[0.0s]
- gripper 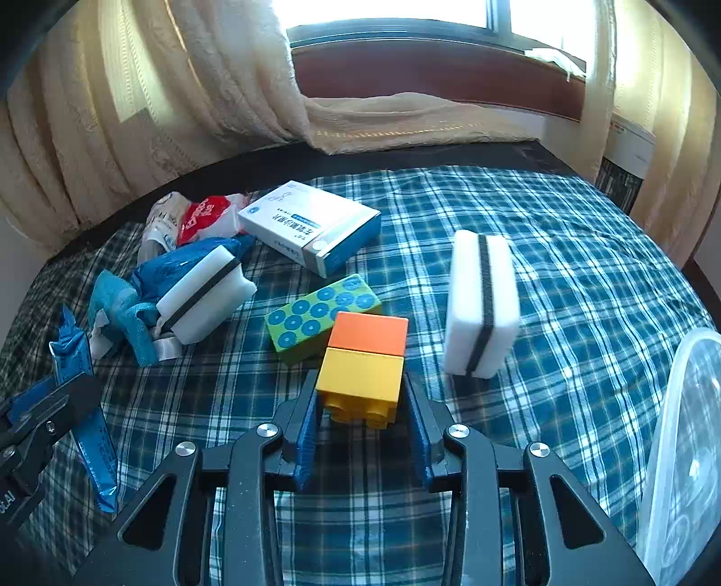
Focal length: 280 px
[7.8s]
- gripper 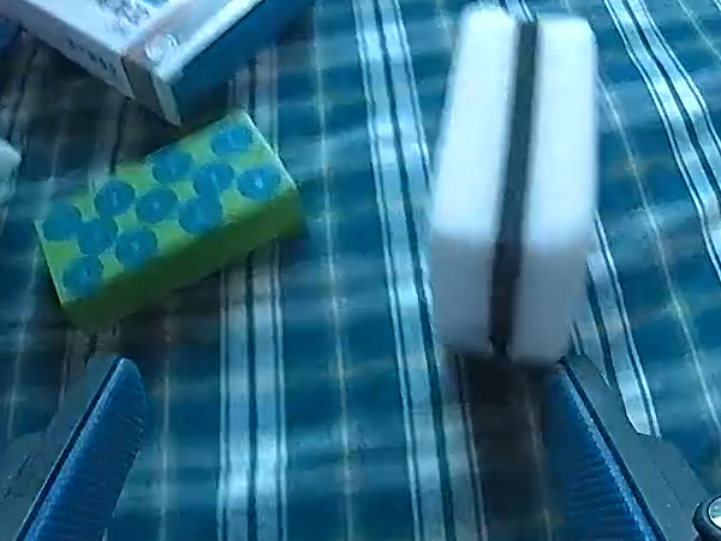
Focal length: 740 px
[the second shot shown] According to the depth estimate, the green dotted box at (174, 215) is sixteen centimetres from the camera.
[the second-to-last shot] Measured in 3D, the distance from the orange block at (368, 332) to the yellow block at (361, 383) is two centimetres.
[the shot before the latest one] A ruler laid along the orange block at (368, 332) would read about three centimetres.
